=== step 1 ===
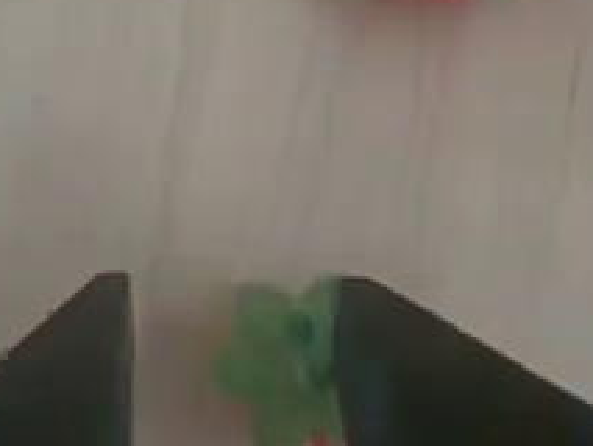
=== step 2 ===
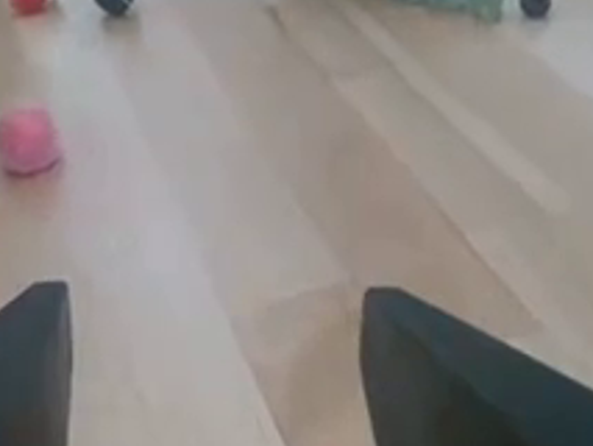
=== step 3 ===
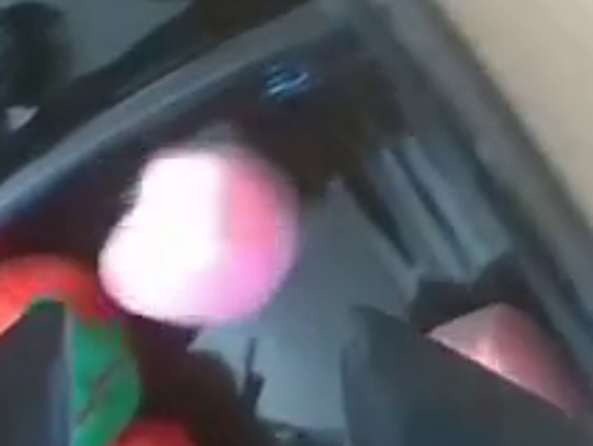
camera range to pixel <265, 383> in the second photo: 29.0 cm
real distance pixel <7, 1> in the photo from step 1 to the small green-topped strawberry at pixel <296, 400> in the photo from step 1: 7.0 cm
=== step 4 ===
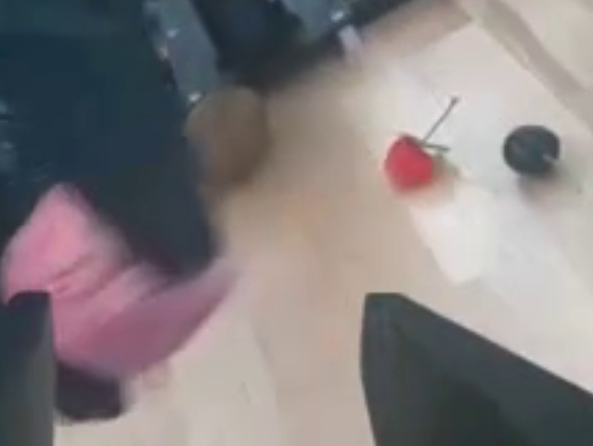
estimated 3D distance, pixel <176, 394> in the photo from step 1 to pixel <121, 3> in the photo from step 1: 5.6 cm
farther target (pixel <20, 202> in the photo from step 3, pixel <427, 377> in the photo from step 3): pixel <20, 202> in the photo from step 3
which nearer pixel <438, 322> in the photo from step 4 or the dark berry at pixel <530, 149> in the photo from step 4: pixel <438, 322> in the photo from step 4
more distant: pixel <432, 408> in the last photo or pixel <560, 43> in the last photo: pixel <560, 43> in the last photo
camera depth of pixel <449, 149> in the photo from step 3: 11.8 cm
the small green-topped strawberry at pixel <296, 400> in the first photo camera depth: 13.3 cm
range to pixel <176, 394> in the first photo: 12.9 cm
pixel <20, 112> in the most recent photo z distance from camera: 12.2 cm
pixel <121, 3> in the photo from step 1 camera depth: 12.6 cm
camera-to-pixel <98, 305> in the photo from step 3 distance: 17.9 cm
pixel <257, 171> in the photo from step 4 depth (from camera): 54.3 cm
